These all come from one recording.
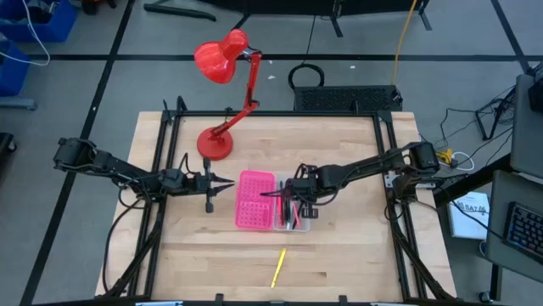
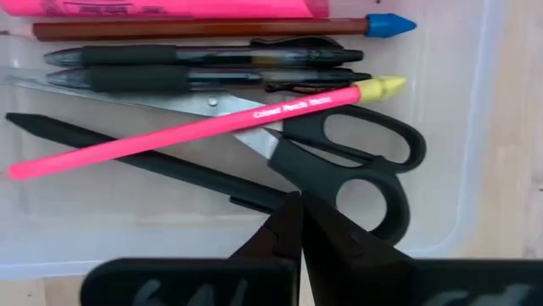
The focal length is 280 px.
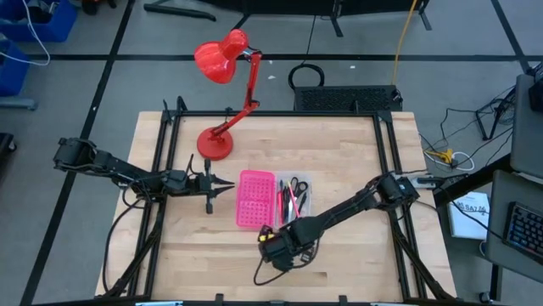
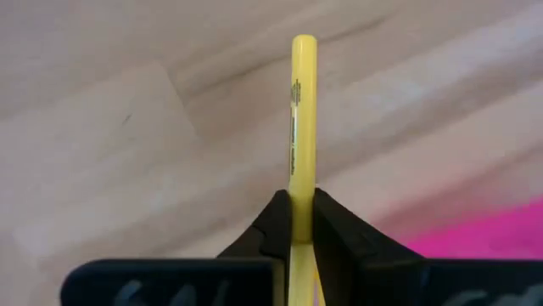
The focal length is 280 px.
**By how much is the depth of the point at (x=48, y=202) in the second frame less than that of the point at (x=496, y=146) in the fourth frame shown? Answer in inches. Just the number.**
0.9

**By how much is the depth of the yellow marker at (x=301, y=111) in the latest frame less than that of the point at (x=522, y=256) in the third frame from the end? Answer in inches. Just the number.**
3.6

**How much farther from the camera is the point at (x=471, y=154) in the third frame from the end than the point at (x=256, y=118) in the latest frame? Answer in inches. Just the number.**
1.6

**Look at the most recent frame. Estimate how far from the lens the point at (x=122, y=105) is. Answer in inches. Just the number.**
4.2

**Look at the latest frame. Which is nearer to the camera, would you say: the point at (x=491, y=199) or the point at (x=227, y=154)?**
point at (x=227, y=154)

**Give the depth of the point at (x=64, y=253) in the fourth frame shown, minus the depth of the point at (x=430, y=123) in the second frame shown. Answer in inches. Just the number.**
-1.3

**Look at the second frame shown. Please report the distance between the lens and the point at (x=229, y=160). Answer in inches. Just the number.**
5.2

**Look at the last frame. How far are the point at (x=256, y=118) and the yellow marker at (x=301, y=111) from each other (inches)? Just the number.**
1.4

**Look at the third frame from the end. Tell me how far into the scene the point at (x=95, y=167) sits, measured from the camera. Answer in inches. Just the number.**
4.8

